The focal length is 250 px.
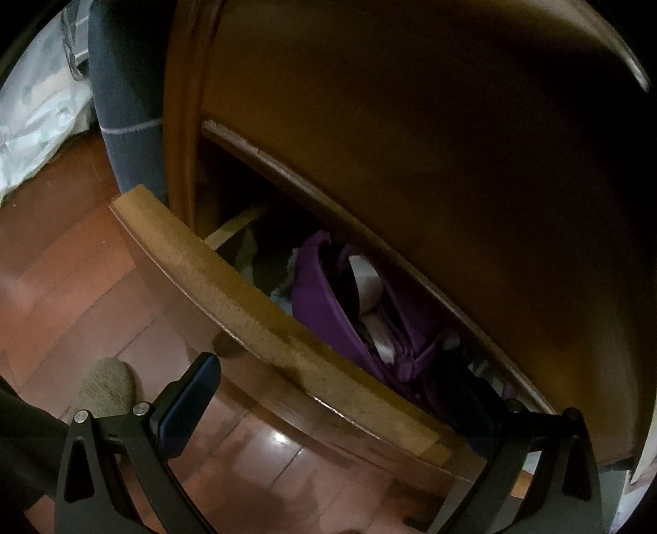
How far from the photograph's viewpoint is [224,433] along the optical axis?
0.131 m

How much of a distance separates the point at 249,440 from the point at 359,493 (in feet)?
0.309

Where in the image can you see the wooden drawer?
(263, 311)

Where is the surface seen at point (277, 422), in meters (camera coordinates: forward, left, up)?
(0.148, 0.033, -0.095)

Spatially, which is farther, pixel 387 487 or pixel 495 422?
pixel 387 487

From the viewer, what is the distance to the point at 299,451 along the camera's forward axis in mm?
143

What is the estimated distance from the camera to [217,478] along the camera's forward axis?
0.114 metres

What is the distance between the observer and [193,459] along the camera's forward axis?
0.115m

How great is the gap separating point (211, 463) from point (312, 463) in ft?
0.227

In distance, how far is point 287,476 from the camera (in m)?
0.132

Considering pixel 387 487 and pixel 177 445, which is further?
pixel 387 487

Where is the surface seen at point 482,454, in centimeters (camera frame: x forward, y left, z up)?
(5.5, -5.0, -5.6)

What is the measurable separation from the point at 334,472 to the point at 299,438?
38mm

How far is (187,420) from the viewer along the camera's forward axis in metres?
0.070

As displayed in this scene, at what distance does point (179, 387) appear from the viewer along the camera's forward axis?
73 millimetres

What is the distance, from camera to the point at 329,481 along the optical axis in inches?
5.45

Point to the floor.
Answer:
(82,279)

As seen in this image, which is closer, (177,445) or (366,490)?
(177,445)
